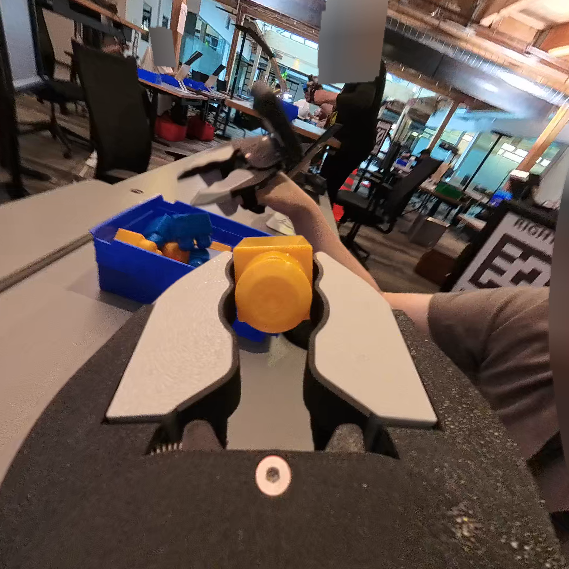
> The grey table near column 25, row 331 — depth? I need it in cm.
The depth is 33.9 centimeters.
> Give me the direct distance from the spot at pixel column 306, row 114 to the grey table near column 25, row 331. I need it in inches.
About 109.7 inches.
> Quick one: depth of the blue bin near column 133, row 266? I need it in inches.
About 15.8 inches from the camera.
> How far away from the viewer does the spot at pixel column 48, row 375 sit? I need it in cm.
Depth: 31.0 centimeters.
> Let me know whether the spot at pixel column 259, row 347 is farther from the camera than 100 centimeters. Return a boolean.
false
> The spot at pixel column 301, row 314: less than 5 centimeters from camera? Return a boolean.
false
